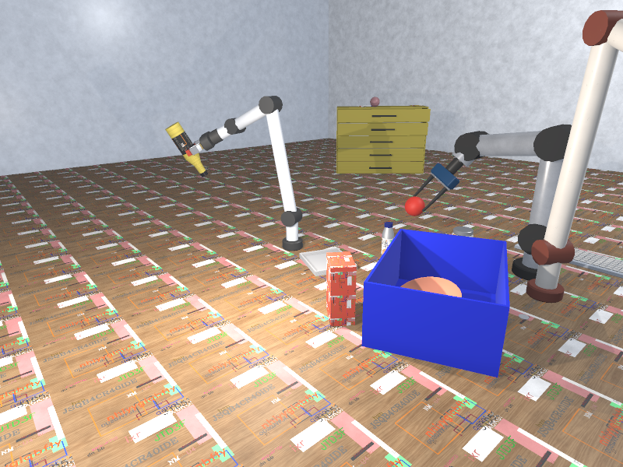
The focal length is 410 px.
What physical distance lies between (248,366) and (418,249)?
0.637 meters

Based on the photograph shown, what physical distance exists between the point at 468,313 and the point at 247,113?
3.493ft

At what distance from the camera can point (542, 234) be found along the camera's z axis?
1245 mm

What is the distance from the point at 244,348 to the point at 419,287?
48.9cm

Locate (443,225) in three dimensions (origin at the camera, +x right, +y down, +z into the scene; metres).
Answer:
(0.590, -0.037, 1.831)

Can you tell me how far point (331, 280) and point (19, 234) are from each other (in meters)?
1.528

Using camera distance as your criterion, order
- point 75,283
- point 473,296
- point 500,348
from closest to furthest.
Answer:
point 500,348
point 473,296
point 75,283

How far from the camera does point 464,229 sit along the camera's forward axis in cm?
137.5

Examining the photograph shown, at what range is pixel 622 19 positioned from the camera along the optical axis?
0.895m

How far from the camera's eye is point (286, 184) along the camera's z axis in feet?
4.920

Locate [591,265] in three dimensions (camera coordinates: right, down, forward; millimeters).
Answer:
(939, 106, 1375)

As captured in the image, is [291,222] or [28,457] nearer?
[28,457]

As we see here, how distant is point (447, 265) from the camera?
48.92 inches

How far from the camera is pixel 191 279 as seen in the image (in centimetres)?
133.8

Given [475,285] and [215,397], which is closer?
[215,397]

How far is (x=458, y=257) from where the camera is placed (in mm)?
1222

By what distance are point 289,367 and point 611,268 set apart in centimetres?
113.5

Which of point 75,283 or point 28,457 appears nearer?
point 28,457

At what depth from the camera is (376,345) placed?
0.966 meters

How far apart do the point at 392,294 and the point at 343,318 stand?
20.0cm

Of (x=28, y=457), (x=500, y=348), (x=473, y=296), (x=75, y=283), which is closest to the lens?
(x=28, y=457)

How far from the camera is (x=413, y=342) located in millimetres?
925

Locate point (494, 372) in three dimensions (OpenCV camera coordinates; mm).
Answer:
(389, 295, 870)
